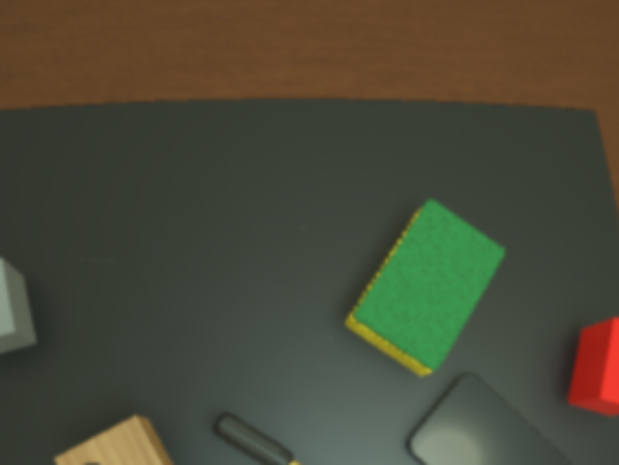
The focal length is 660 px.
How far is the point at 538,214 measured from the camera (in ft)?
1.512

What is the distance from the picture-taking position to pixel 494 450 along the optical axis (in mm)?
396

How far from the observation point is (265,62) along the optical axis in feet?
5.055

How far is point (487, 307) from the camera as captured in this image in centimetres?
43.4

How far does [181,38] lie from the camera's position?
153.6 cm

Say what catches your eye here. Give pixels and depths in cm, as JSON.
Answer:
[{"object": "sponge", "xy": [426, 289], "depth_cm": 40.0}, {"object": "screwdriver", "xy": [272, 455], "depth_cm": 37.2}, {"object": "block", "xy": [613, 369], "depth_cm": 38.5}]

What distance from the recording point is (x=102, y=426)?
0.380m
